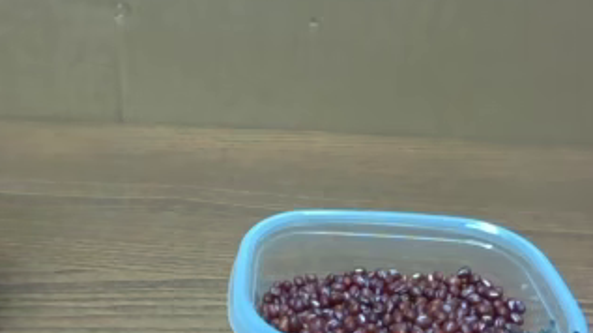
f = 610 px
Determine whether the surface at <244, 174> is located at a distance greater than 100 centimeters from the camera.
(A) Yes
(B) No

B

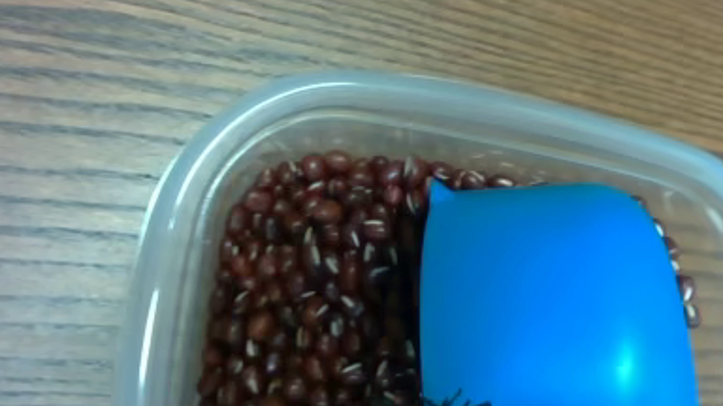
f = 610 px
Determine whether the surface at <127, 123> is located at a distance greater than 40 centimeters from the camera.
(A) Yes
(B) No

B

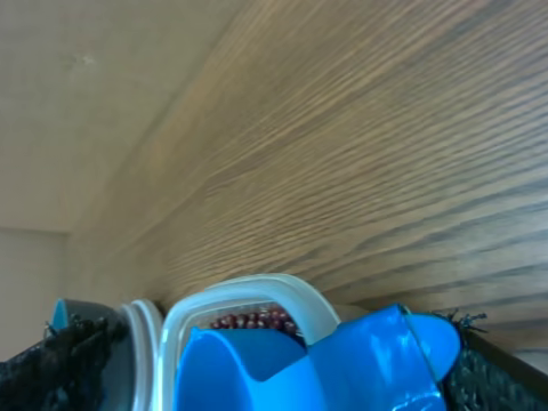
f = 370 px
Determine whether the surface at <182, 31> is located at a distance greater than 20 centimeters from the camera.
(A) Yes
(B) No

A

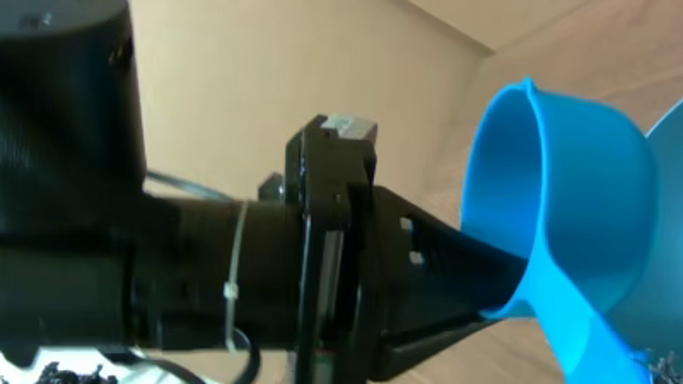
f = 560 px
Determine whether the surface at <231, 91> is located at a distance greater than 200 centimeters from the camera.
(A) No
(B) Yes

A

